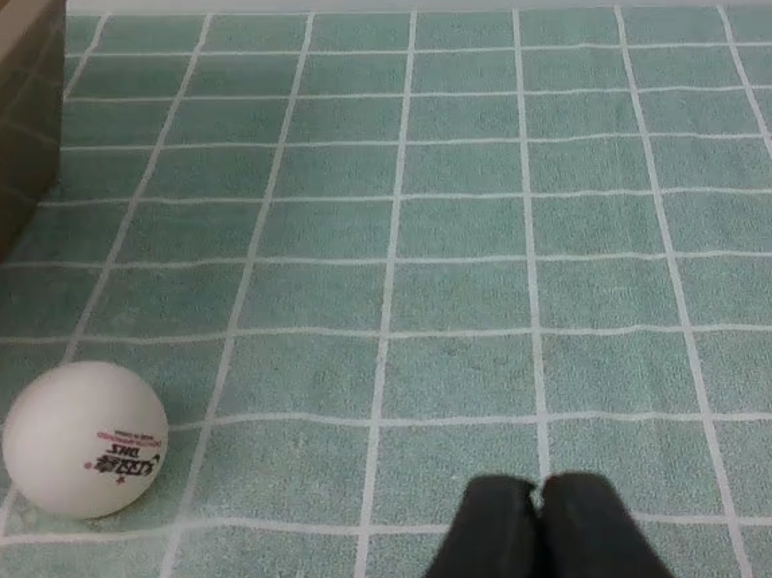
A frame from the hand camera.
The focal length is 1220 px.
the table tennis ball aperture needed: 40 mm.
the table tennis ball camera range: 302 mm.
